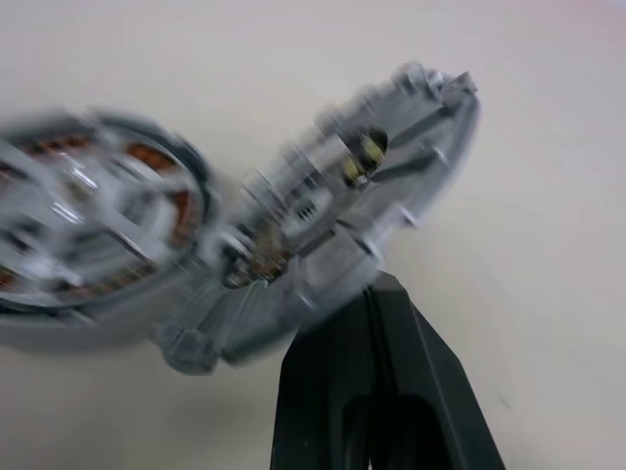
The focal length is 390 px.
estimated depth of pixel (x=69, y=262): 0.130 meters
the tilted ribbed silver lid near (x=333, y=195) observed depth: 0.124 meters
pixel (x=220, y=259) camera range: 0.122 meters
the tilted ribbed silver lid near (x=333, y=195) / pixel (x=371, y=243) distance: 0.057 meters
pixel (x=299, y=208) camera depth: 0.130 meters
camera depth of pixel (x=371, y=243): 0.069 meters
